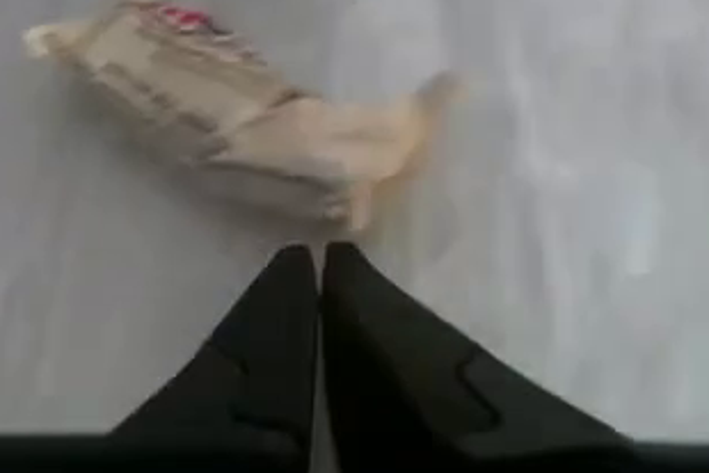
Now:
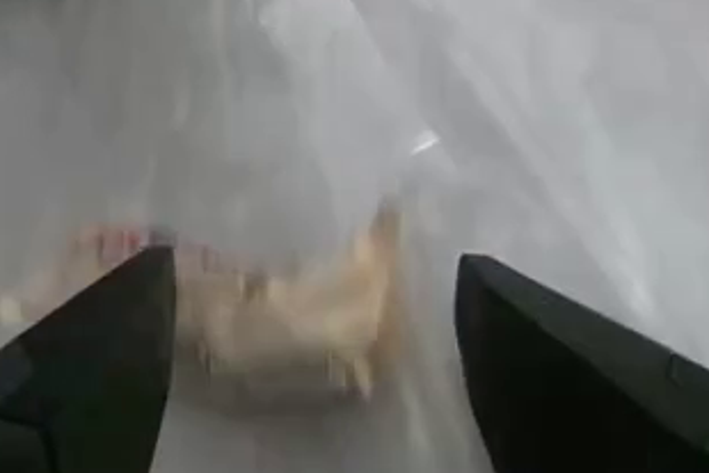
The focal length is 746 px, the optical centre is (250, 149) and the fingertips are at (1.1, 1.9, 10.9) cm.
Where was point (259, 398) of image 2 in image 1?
[249, 200]
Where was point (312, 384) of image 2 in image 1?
[306, 202]
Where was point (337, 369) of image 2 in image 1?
[335, 196]
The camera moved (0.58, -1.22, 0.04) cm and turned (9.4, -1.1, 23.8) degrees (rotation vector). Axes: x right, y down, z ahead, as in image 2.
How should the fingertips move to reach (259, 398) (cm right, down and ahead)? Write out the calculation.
Same point in image 1: (249, 200)
Lens distortion: small
Corrected for the turn = (249, 200) rotated by (-9.4, 1.1, -23.8) degrees = (310, 315)
Disparity in y = 315 − 398 = -83 px
Pixels from centre = 315 − 149 = 166 px
Depth = (focal length × move down − pixels from centre × move ahead) / disparity = (746 × (-1.22) − 166 × 0.04) / (-83) = (-910.12 − 6.64) / (-83) = -916.76 / (-83) = 11.0 cm
Right of the camera = (x − centre x) × depth / focal length = (259 − 250) × 11.0 / 746 = 0.1 cm
Down from the camera = (y − centre y) × depth / focal length = (398 − 149) × 11.0 / 746 = 3.7 cm
Offset = (right, down, depth) − fingertips = (0.1, 3.7, 11.0) − (1.1, 1.9, 10.9) = (-1.0, 1.8, 0.1) cm
Would the fingertips close on that exact spot? maybe
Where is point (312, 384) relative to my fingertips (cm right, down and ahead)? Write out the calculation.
Same point in image 1: (306, 202)
Lens distortion: small
Corrected for the turn = (306, 202) rotated by (-9.4, 1.1, -23.8) degrees = (364, 293)
Disparity in y = 293 − 384 = -91 px
Pixels from centre = 293 − 149 = 144 px
Depth = (focal length × move down − pixels from centre × move ahead) / disparity = (746 × (-1.22) − 144 × 0.04) / (-91) = (-910.12 − 5.76) / (-91) = -915.88 / (-91) = 10.1 cm
Right of the camera = (x − centre x) × depth / focal length = (312 − 250) × 10.1 / 746 = 0.8 cm
Down from the camera = (y − centre y) × depth / focal length = (384 − 149) × 10.1 / 746 = 3.2 cm
Offset = (right, down, depth) − fingertips = (0.8, 3.2, 10.1) − (1.1, 1.9, 10.9) = (-0.3, 1.3, -0.8) cm
Would the fingertips close on that exact spot? yes
